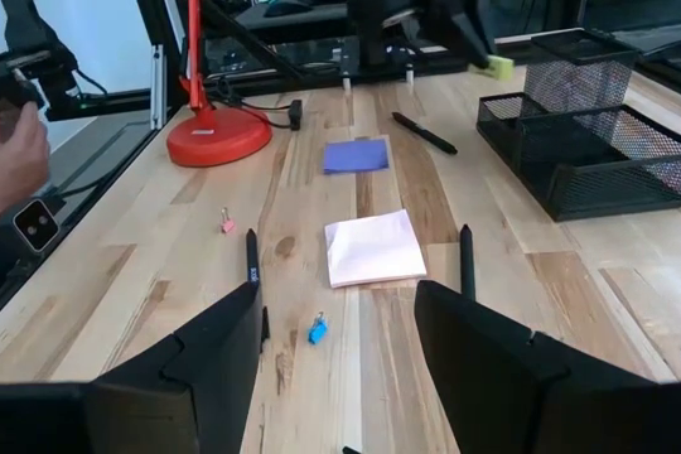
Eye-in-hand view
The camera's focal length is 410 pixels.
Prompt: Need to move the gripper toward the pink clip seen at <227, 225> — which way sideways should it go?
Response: Left

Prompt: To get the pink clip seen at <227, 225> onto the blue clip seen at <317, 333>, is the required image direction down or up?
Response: Down

